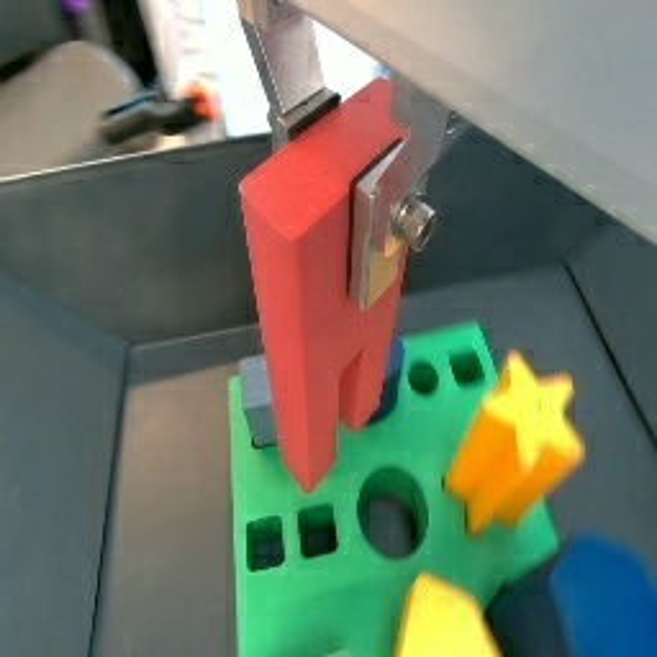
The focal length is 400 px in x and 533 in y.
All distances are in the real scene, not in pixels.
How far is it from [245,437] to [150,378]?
143 millimetres

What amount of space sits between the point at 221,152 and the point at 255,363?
146mm

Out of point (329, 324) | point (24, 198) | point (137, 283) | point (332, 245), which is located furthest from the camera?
point (137, 283)

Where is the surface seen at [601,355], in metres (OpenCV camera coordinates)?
(0.286, 0.021, 0.404)

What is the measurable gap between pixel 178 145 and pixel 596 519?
17.65 inches

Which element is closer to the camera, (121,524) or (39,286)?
(121,524)

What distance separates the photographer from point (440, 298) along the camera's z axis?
0.442 m

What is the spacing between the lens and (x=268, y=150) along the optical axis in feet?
1.142

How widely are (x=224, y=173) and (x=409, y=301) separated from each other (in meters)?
0.219

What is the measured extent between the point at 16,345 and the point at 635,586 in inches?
17.78

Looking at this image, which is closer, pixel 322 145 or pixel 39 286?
pixel 322 145

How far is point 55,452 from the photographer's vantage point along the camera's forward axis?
1.106 ft

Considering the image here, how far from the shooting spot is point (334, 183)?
11.8 cm

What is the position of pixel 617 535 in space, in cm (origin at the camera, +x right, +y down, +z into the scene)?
(24.7, 12.9, 33.1)

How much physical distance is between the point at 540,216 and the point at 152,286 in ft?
1.314

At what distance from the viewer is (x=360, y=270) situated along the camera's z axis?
135 mm

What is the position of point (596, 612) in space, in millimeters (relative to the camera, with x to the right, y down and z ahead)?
(123, 95, 177)

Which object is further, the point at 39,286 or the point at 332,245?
the point at 39,286

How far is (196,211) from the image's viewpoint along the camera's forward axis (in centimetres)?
36.5

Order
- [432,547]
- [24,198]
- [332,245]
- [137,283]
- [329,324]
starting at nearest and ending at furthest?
[332,245]
[329,324]
[432,547]
[24,198]
[137,283]

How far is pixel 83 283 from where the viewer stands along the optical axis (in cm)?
38.2

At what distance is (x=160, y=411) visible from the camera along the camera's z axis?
0.392 m

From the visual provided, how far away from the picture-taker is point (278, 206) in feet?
0.378
